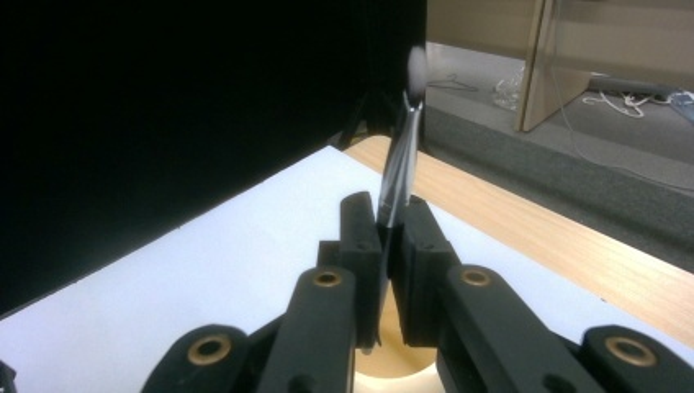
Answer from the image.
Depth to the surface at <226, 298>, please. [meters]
0.359
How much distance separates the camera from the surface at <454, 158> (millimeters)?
1997
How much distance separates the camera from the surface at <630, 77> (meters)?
1.305
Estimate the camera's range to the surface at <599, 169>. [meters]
1.422
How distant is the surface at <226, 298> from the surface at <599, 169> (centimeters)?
157.4
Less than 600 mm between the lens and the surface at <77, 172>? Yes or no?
no
